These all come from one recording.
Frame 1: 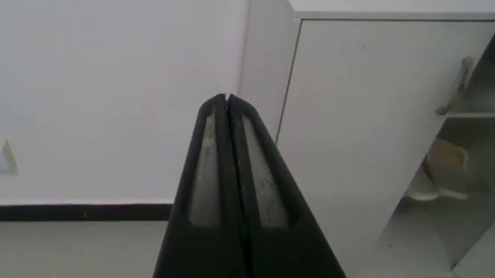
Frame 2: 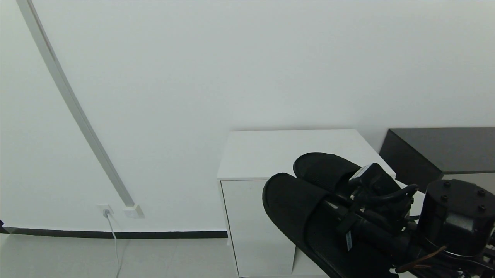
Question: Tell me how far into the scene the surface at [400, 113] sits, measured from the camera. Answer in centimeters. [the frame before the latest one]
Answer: 50.1

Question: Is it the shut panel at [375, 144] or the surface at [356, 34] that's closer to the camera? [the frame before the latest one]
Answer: surface at [356, 34]

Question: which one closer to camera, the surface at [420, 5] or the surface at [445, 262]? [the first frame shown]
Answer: surface at [420, 5]

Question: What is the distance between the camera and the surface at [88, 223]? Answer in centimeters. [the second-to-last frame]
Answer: 93.4

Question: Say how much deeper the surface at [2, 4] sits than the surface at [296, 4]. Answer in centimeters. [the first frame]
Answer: 17.1

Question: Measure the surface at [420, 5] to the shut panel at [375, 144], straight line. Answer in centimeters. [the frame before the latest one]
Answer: 18.5

